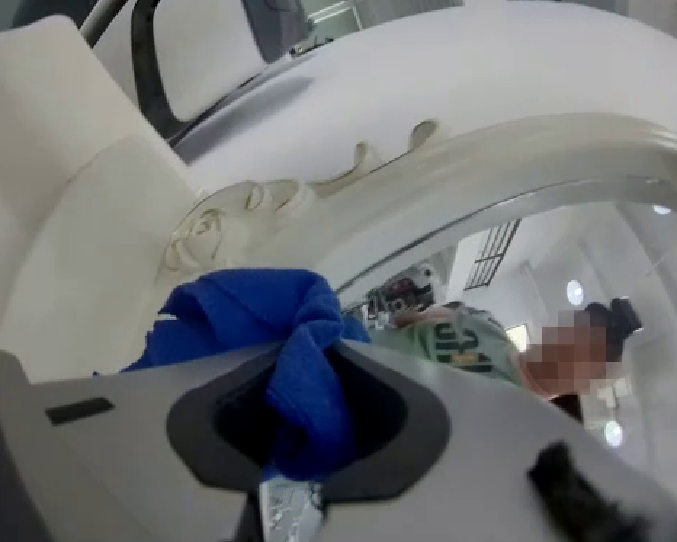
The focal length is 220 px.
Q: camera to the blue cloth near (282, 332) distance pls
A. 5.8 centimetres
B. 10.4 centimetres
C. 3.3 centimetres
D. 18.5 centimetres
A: B. 10.4 centimetres
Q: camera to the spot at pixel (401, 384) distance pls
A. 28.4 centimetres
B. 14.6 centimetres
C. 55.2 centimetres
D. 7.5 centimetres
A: D. 7.5 centimetres
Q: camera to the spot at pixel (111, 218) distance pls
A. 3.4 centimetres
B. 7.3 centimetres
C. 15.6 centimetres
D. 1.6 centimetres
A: C. 15.6 centimetres
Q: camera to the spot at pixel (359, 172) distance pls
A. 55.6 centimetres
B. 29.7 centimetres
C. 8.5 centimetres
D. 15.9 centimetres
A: D. 15.9 centimetres
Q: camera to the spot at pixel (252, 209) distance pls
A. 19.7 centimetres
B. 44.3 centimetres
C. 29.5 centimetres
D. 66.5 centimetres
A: A. 19.7 centimetres
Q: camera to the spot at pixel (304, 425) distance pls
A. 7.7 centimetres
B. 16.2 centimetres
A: A. 7.7 centimetres
